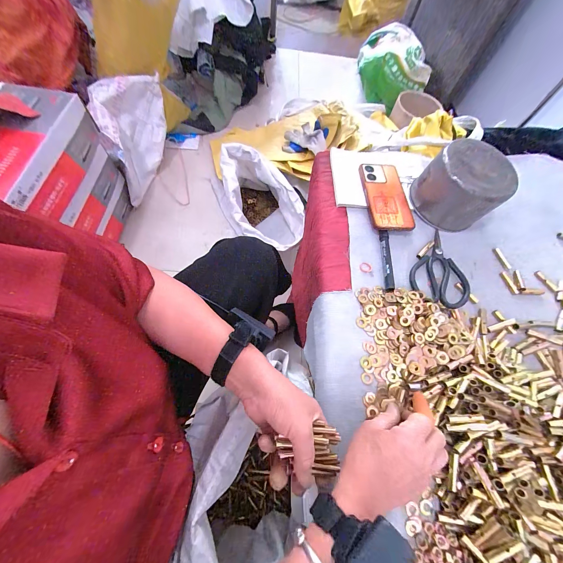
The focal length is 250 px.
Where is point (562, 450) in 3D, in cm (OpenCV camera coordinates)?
(35.5, 21.4, 31.2)

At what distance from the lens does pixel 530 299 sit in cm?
41.6

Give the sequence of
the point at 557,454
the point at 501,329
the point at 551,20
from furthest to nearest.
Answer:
the point at 551,20
the point at 501,329
the point at 557,454

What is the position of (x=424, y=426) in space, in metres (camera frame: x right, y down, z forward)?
(0.158, 0.161, 0.272)

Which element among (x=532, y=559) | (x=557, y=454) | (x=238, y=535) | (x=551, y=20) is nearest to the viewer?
(x=532, y=559)

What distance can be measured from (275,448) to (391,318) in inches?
9.64

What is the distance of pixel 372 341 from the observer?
373mm

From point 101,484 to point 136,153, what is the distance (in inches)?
35.87

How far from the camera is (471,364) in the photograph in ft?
1.125

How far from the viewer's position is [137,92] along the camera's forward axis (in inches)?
28.59

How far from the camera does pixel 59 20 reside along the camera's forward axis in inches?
24.70

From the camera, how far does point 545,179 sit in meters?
0.518

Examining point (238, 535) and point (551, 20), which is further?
point (551, 20)

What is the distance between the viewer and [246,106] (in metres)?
1.019

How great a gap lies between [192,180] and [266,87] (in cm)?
51.2

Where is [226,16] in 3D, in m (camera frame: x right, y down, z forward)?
(-0.154, -0.744, 0.693)

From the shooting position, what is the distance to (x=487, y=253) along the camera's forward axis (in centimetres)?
44.7

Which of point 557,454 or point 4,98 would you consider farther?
point 4,98

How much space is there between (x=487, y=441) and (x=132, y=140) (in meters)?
1.090

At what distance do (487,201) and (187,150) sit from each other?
0.987 m

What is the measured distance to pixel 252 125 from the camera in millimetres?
1068

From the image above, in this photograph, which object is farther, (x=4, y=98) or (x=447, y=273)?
(x=4, y=98)

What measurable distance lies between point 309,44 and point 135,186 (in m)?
1.468
